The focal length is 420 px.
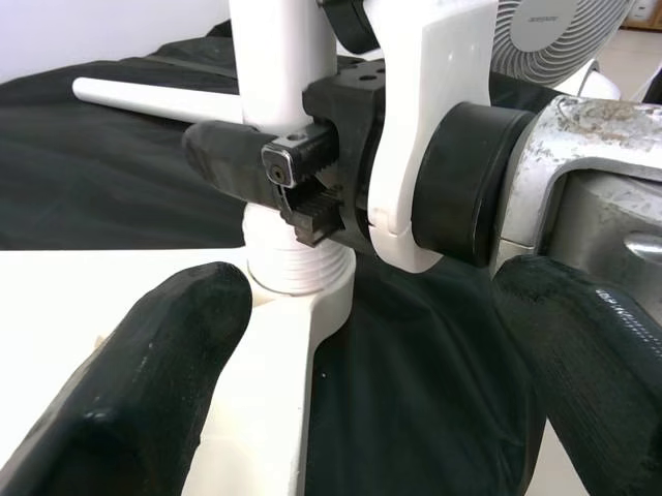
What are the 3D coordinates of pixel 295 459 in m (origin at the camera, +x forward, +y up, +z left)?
(0.151, -0.076, 0.014)

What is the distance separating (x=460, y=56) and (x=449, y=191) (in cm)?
3.6

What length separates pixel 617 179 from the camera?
9.0 centimetres

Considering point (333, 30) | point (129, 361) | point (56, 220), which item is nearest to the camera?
point (129, 361)

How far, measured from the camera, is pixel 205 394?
0.073 metres

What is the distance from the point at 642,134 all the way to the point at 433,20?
5.2 cm

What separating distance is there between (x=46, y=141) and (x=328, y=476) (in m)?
0.365

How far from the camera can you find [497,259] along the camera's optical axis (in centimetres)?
11.0

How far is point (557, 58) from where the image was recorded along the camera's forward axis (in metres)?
0.402

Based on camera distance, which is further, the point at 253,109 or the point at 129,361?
the point at 253,109

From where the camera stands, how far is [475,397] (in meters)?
0.193

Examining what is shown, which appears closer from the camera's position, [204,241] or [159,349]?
[159,349]

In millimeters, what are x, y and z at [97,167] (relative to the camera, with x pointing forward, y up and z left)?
(329, 62, 184)

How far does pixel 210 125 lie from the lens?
0.163 metres

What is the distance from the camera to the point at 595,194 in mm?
91

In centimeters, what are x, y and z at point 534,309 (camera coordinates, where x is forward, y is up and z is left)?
(8.0, -1.2, -3.8)

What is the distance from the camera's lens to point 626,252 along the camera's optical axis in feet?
0.294

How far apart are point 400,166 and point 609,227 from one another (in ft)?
0.159

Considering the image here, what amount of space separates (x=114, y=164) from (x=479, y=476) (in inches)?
12.78

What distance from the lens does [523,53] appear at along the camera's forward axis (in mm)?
393

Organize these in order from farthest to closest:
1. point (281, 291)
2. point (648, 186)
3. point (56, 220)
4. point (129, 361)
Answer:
1. point (56, 220)
2. point (281, 291)
3. point (648, 186)
4. point (129, 361)

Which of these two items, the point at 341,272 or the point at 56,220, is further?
the point at 56,220

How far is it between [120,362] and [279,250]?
0.414 ft
